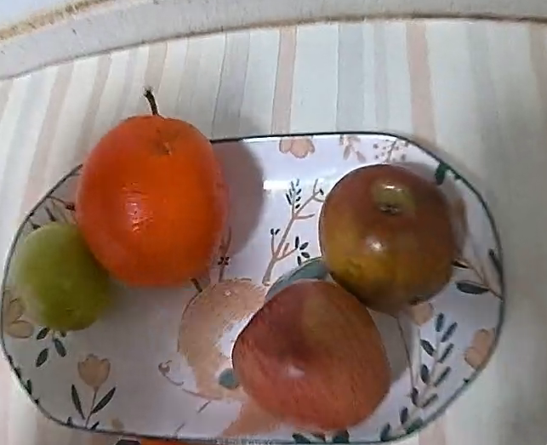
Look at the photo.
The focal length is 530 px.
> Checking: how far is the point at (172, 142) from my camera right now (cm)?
24.0 centimetres.
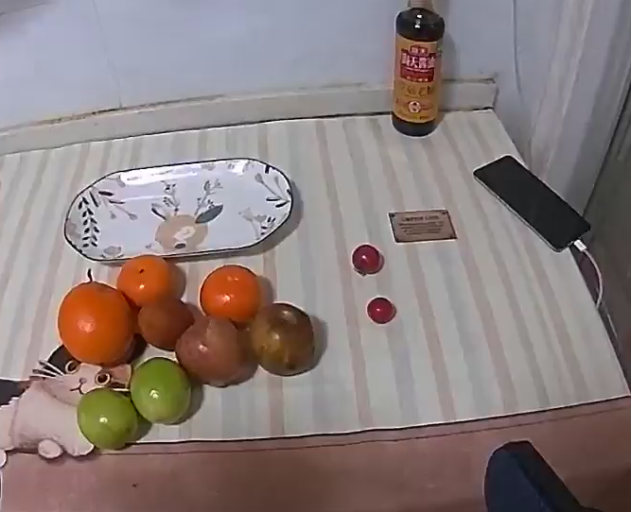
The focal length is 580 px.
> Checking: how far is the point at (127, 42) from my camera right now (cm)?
71.6 centimetres.
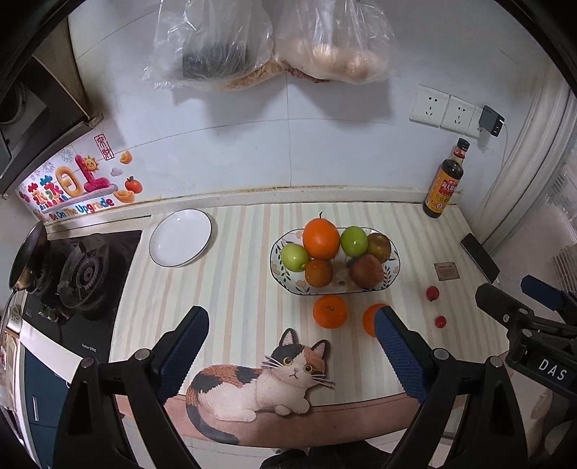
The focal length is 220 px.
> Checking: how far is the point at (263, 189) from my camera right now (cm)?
55.1 centimetres.
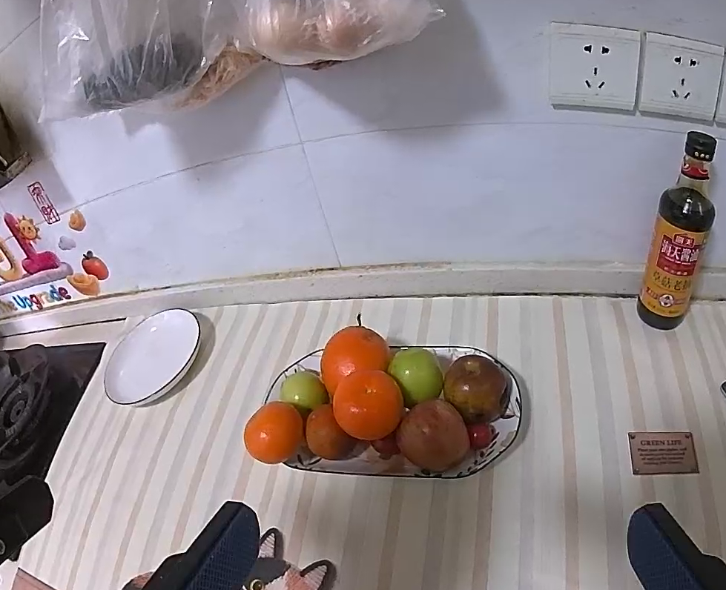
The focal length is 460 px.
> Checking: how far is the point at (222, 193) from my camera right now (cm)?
56.4 centimetres.
